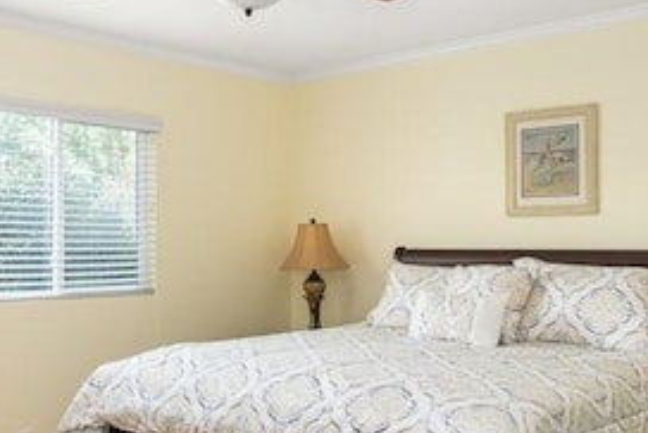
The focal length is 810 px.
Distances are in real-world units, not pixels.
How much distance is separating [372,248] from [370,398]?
101 inches

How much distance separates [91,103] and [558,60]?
2.41 metres

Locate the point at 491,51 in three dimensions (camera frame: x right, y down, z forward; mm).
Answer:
(865, -893, 4693)

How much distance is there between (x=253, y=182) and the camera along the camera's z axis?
517cm

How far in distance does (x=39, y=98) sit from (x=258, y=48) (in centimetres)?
135

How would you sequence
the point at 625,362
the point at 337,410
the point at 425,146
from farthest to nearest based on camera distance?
the point at 425,146
the point at 625,362
the point at 337,410

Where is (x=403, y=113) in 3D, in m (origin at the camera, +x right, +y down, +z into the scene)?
(0.44, -0.61, 5.00)

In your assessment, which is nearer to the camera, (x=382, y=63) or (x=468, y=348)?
(x=468, y=348)

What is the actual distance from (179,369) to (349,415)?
0.75 meters

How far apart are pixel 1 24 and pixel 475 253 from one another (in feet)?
8.98

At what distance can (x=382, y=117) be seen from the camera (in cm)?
508

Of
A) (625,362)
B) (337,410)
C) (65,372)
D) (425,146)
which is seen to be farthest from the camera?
(425,146)

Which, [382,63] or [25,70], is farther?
[382,63]

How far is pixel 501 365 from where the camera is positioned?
3156 mm

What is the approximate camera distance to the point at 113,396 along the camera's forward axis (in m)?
3.04

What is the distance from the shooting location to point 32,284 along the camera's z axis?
389 centimetres

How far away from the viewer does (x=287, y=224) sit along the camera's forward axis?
542cm

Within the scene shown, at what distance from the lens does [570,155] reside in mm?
4459

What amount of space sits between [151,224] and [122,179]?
1.00ft

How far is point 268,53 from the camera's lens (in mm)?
4795

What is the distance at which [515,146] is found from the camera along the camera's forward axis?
4.61 metres

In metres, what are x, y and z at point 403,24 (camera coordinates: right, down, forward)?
(0.38, -0.98, 4.33)
